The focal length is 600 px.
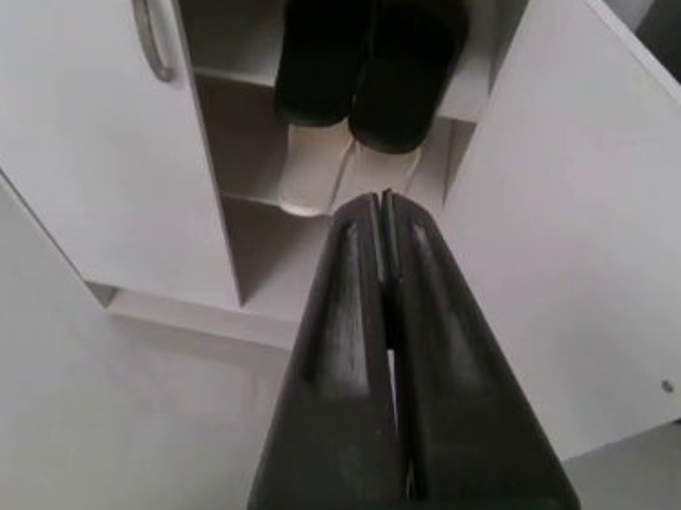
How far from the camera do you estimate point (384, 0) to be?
0.630 m

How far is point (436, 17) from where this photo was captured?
620 mm

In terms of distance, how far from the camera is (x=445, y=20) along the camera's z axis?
61.8 cm

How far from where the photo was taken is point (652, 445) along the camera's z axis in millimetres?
1130

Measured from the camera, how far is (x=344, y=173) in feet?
2.704

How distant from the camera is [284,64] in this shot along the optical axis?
59.6 centimetres

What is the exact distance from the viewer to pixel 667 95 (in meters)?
0.341

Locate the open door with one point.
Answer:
[651, 265]

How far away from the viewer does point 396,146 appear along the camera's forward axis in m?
0.587
